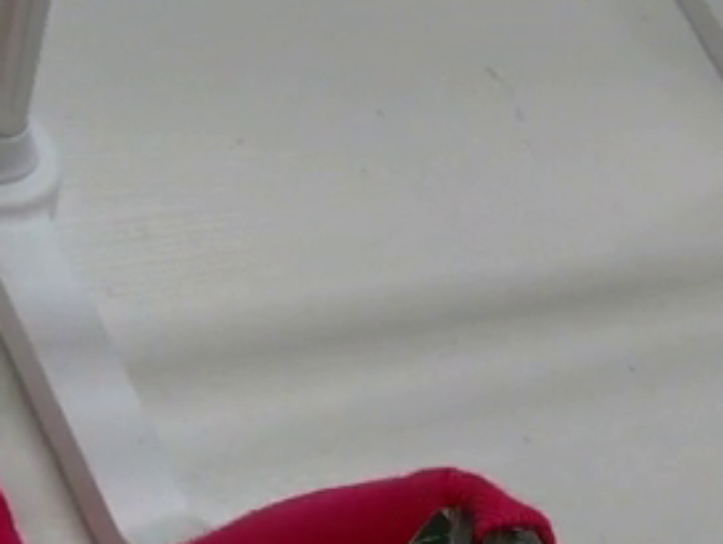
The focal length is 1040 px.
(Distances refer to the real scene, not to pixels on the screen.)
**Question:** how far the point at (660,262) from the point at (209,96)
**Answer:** 259 mm

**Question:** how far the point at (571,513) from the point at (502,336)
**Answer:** 96 mm

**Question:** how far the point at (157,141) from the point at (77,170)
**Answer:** 42 mm

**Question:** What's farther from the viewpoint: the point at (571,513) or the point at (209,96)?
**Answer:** the point at (209,96)

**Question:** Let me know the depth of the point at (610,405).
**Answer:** 500 mm

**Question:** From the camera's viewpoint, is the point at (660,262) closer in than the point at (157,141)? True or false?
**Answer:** false

